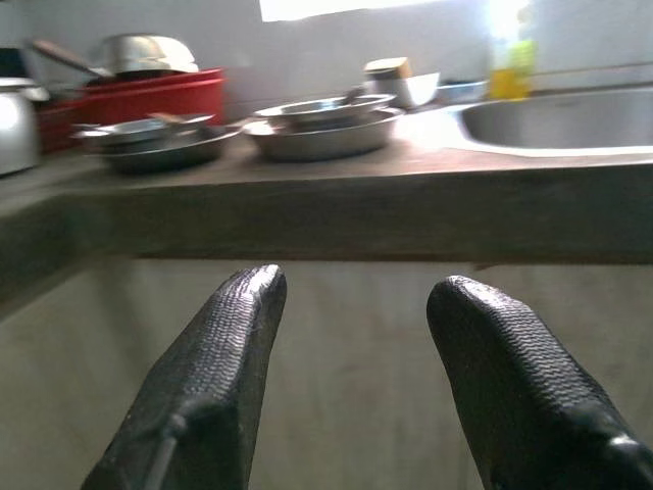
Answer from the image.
Operator: camera to point (522, 86) distance pls
Robot: 76.1 centimeters
Operator: Which object, point (256, 281) or point (415, 192), has more distance to the camera?
Robot: point (415, 192)
Operator: Camera-to-point (509, 327) range?
Robot: 7.2 centimeters
Operator: What's the z-distance of point (4, 414) from the camera?
Robot: 40.5 centimeters
Operator: What distance separates point (396, 244) from the camera?
Robot: 39.0 centimeters
